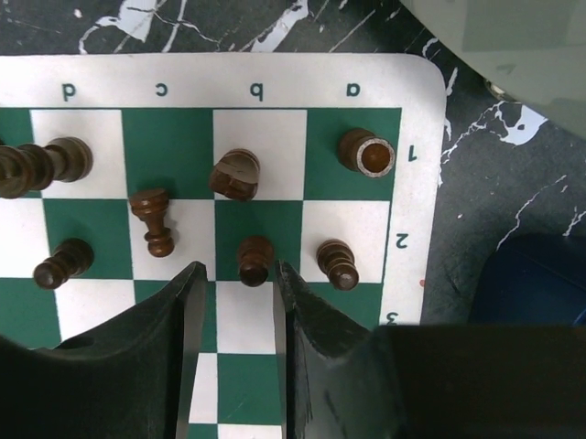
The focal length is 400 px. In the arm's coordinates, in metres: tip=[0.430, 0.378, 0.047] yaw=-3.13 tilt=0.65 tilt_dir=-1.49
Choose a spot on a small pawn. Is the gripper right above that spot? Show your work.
Small pawn: at (255, 247)
Spot straight below the gripper: (237, 270)
Gap right in the image ≈ 0.007 m
Gap up in the image ≈ 0.004 m
Image right, in the arm's axes = (cos(yaw), sin(yaw)) = (cos(-3.13), sin(-3.13)) = (-1.000, -0.012)
Image up, in the arm's axes = (-sin(yaw), cos(yaw)) = (0.012, -1.000)
Move = gap right × image right + gap up × image up = 0.007 × (-1.000, -0.012) + 0.004 × (0.012, -1.000) = (-0.007, -0.004) m
Goal = tip + move = (0.430, 0.378) + (-0.007, -0.004) = (0.423, 0.374) m
Length of the move = √((-0.007)² + (-0.004)²) = 0.008 m
Lined up (within 0.02 m)? 0.008 < 0.02, so yes
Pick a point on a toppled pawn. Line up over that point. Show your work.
Toppled pawn: at (333, 251)
Spot straight below the gripper: (237, 270)
Gap right in the image ≈ 0.039 m
Gap up in the image ≈ 0.003 m
Image right, in the arm's axes = (cos(yaw), sin(yaw)) = (cos(-3.13), sin(-3.13)) = (-1.000, -0.012)
Image up, in the arm's axes = (-sin(yaw), cos(yaw)) = (0.012, -1.000)
Move = gap right × image right + gap up × image up = 0.039 × (-1.000, -0.012) + 0.003 × (0.012, -1.000) = (-0.039, -0.003) m
Goal = tip + move = (0.430, 0.378) + (-0.039, -0.003) = (0.391, 0.375) m
Length of the move = √((-0.039)² + (-0.003)²) = 0.039 m
Lined up already (within 0.02 m)? 0.039 ≥ 0.02, so no
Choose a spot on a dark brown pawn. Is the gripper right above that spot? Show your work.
Dark brown pawn: at (70, 261)
Spot straight below the gripper: (237, 270)
Gap right in the image ≈ -0.069 m
Gap up in the image ≈ 0.000 m
Image right, in the arm's axes = (cos(yaw), sin(yaw)) = (cos(-3.13), sin(-3.13)) = (-1.000, -0.012)
Image up, in the arm's axes = (-sin(yaw), cos(yaw)) = (0.012, -1.000)
Move = gap right × image right + gap up × image up = -0.069 × (-1.000, -0.012) + 0.000 × (0.012, -1.000) = (0.069, 0.001) m
Goal = tip + move = (0.430, 0.378) + (0.069, 0.001) = (0.499, 0.379) m
Length of the move = √(0.069² + 0.001²) = 0.069 m
Lined up (within 0.02 m)? 0.069 ≥ 0.02, so no
